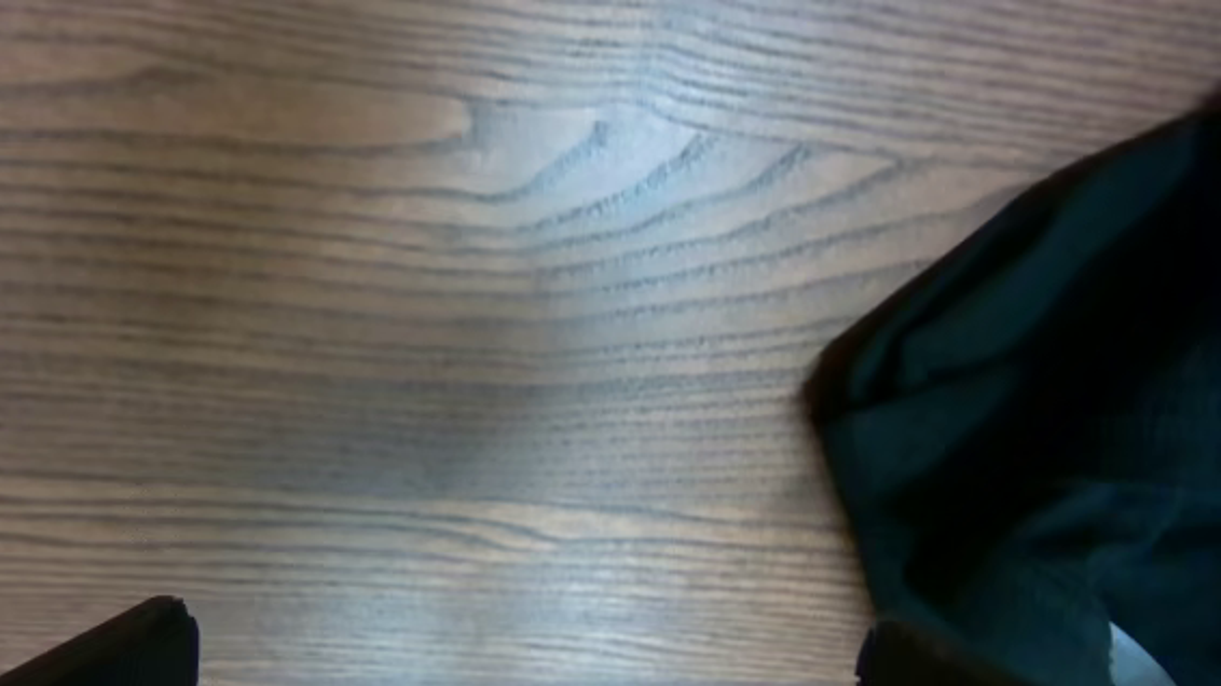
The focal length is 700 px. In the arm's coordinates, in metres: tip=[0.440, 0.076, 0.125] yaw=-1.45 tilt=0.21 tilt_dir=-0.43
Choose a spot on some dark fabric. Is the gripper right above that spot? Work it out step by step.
Dark fabric: at (1017, 391)
Spot straight below the gripper: (484, 382)
Error right in the picture ~ 0.174 m
Error up in the picture ~ -0.003 m
Picture right, in the arm's axes = (cos(yaw), sin(yaw)) = (cos(-1.45), sin(-1.45)) = (0.121, -0.993)
Picture up, in the arm's axes = (-sin(yaw), cos(yaw)) = (0.993, 0.121)
Move = error right * picture right + error up * picture up = 0.174 * (0.121, -0.993) + (-0.003) * (0.993, 0.121) = (0.018, -0.173) m
New position = tip + move = (0.440, 0.076) + (0.018, -0.173) = (0.458, -0.097) m
Distance to move = sqrt(0.018**2 + (-0.173)**2) = 0.174 m
Lined up (within 0.02 m)? 0.174 >= 0.02, so no
